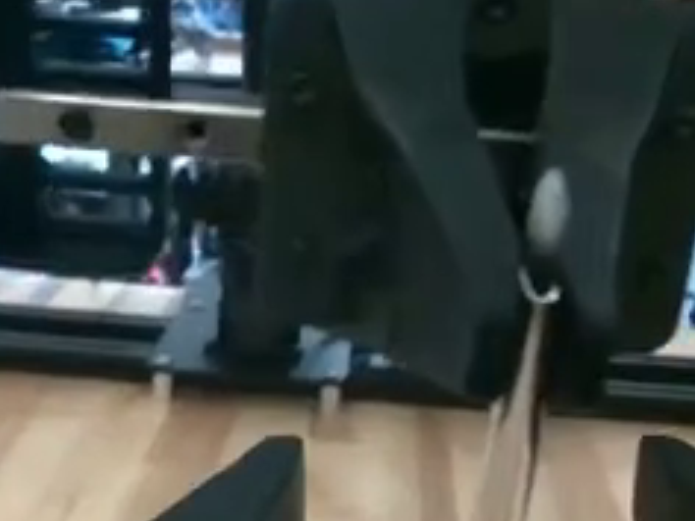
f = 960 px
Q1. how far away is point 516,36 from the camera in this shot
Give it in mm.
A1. 157

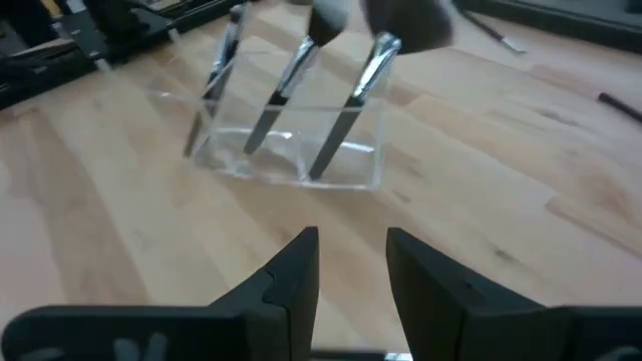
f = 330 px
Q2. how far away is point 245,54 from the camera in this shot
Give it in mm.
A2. 426

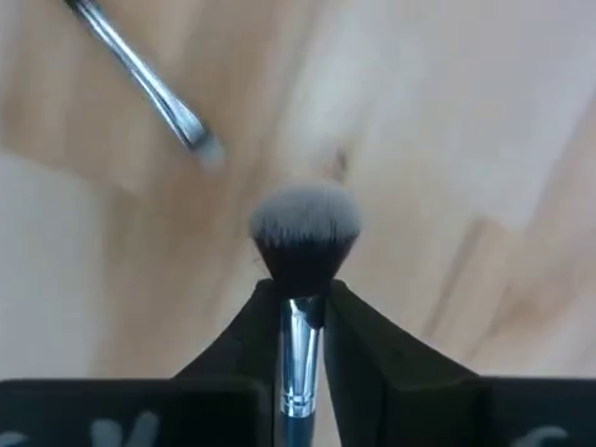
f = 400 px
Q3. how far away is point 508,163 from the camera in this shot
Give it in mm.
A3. 144

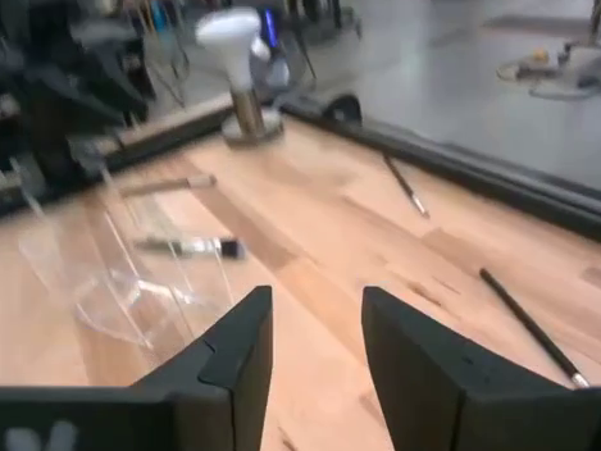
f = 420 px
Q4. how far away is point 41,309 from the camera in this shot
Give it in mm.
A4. 393

